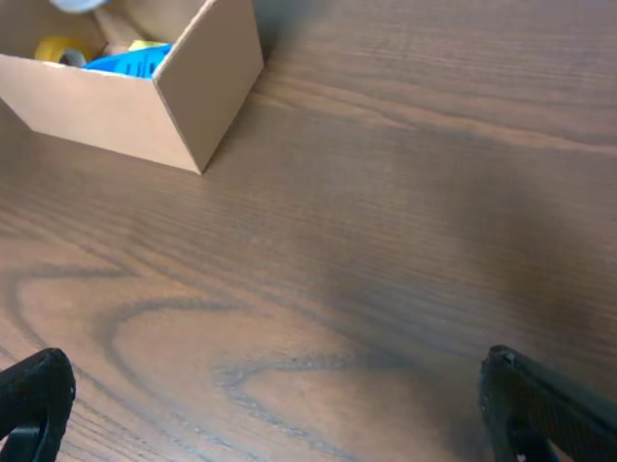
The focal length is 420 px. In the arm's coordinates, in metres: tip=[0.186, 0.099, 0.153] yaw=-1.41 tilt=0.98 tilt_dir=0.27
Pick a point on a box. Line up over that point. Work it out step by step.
Box: at (157, 119)
Where the gripper would land: (320, 438)
Error right in the image: about -0.100 m
Error up in the image: about 0.198 m
Image right, in the arm's axes = (cos(yaw), sin(yaw)) = (cos(-1.41), sin(-1.41)) = (0.160, -0.987)
Image up, in the arm's axes = (-sin(yaw), cos(yaw)) = (0.987, 0.160)
Move = error right * image right + error up * image up = -0.100 * (0.160, -0.987) + 0.198 * (0.987, 0.160) = (0.179, 0.130) m
New position = tip + move = (0.186, 0.099) + (0.179, 0.130) = (0.365, 0.229) m
Distance to move = sqrt(0.179^2 + 0.130^2) = 0.221 m
Lined up to begin with (within 0.02 m)? 0.221 >= 0.02, so no
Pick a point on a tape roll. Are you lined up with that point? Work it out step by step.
Tape roll: at (63, 50)
Where the gripper would land: (320, 438)
Error right in the image: about -0.215 m
Error up in the image: about 0.318 m
Image right, in the arm's axes = (cos(yaw), sin(yaw)) = (cos(-1.41), sin(-1.41)) = (0.160, -0.987)
Image up, in the arm's axes = (-sin(yaw), cos(yaw)) = (0.987, 0.160)
Move = error right * image right + error up * image up = -0.215 * (0.160, -0.987) + 0.318 * (0.987, 0.160) = (0.279, 0.263) m
New position = tip + move = (0.186, 0.099) + (0.279, 0.263) = (0.465, 0.362) m
Distance to move = sqrt(0.279^2 + 0.263^2) = 0.383 m
Lined up (within 0.02 m)? 0.383 >= 0.02, so no
